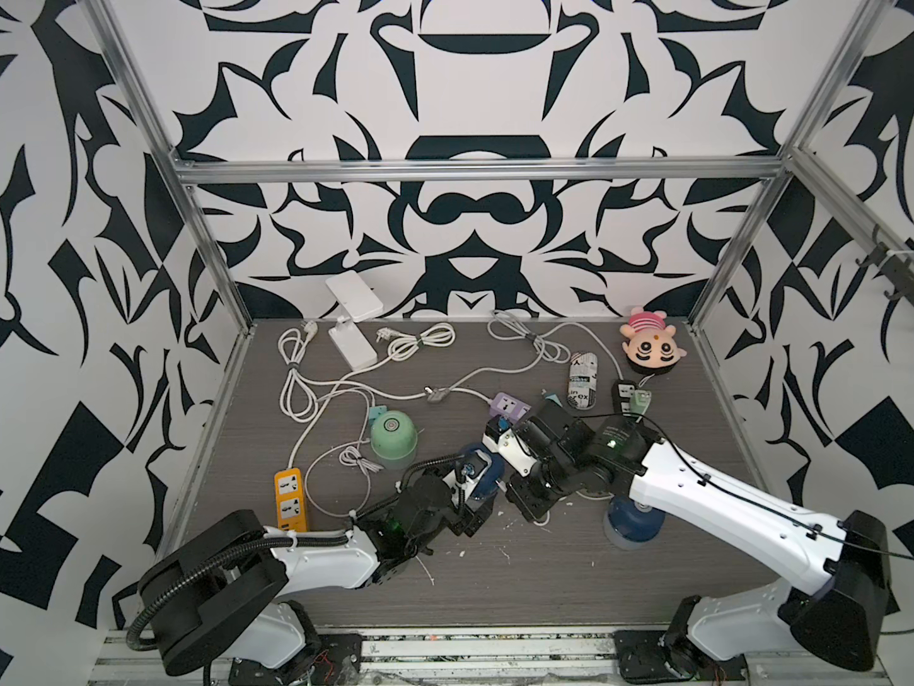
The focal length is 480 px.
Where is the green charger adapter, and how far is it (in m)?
(638, 400), 0.981 m
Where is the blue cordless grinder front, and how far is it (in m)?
(630, 524), 0.802 m
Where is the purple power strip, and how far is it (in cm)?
(500, 400), 104.4 cm
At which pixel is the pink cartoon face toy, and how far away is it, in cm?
(650, 345), 106.5 cm
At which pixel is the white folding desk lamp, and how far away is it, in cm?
(357, 303), 91.0 cm
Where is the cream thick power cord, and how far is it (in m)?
(436, 394), 1.049 m
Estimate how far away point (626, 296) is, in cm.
121.3
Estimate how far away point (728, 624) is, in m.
0.575
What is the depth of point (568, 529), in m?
0.892
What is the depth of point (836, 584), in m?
0.401
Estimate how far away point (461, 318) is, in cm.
123.4
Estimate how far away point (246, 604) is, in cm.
43.1
